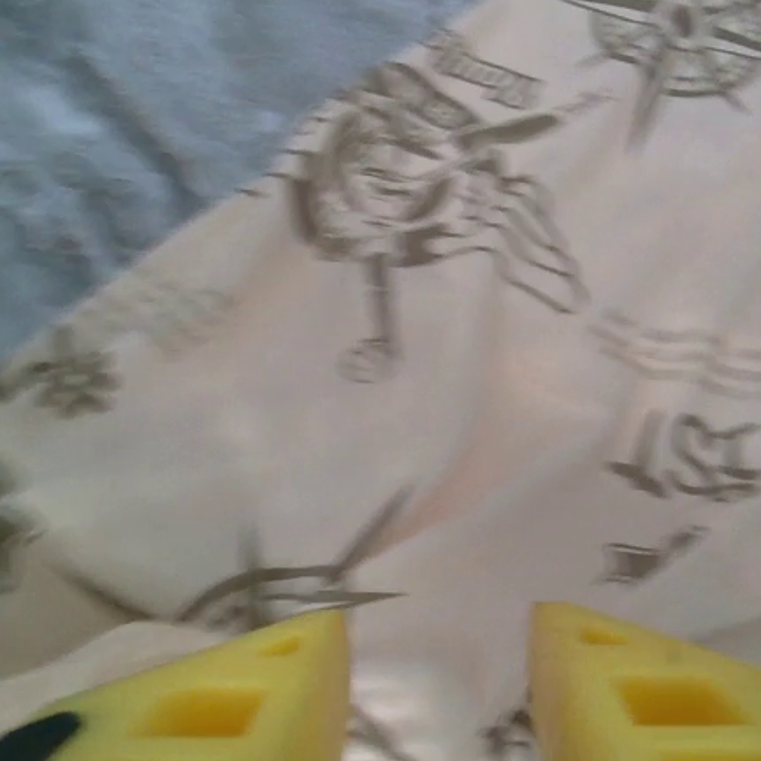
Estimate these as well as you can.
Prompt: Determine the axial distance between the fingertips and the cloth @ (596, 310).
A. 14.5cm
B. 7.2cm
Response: A

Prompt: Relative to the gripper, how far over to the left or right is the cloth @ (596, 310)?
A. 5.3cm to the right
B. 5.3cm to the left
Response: A

